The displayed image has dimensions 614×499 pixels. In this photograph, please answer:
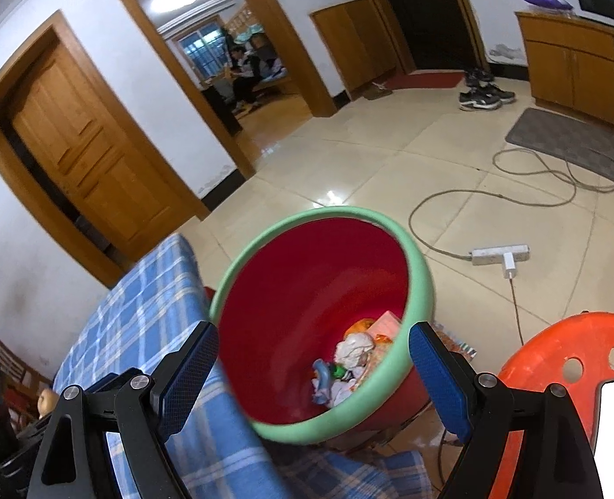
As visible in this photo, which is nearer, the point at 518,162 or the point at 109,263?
the point at 518,162

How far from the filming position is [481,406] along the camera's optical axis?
0.194ft

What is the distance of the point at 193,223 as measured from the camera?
76.24 inches

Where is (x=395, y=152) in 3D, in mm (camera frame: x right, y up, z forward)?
(455, 505, 1301)

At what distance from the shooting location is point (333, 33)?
171.2 centimetres

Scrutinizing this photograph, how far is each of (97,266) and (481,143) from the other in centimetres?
248.8

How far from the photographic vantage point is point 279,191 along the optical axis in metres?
1.579

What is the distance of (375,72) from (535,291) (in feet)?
7.615

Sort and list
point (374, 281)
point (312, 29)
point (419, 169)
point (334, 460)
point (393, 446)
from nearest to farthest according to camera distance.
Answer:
point (334, 460), point (374, 281), point (393, 446), point (419, 169), point (312, 29)

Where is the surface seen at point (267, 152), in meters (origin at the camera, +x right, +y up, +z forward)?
(-0.332, 0.809, 2.155)

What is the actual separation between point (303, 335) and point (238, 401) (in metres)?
0.219

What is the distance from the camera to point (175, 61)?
1298mm

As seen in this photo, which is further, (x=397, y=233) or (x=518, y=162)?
(x=518, y=162)

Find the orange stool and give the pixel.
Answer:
(586, 345)

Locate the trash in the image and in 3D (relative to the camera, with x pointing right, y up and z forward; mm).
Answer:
[349, 364], at (65, -178, 392)

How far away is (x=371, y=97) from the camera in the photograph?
197.1 cm

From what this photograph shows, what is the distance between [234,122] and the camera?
3260 millimetres

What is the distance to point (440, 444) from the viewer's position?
434 millimetres

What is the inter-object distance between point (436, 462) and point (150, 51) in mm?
2280
